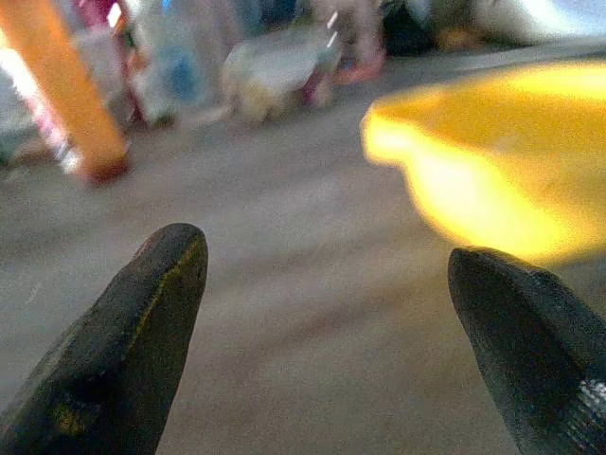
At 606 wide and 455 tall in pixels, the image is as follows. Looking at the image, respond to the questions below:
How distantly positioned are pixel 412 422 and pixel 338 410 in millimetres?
22

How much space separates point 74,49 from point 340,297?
0.301m

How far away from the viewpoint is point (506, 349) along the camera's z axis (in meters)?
0.076

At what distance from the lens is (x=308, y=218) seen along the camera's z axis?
20.5 cm

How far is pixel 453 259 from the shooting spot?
4.01 inches

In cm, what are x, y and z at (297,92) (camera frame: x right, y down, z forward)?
(-0.7, -12.8, 37.2)

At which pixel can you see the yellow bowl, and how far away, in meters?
[492,172], 0.123 meters

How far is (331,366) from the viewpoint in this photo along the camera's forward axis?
128mm

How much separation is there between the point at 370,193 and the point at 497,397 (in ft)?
0.468

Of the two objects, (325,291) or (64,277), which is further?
(64,277)

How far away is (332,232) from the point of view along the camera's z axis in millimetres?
190

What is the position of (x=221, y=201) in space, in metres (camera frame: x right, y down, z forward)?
(-0.053, -0.015, 0.243)

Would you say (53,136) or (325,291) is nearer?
(325,291)

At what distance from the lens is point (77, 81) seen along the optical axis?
0.309 meters

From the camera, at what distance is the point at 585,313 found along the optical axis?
6.6cm

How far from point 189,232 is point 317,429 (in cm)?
6.9

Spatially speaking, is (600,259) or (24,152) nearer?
(600,259)

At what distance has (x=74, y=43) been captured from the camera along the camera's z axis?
0.306 meters
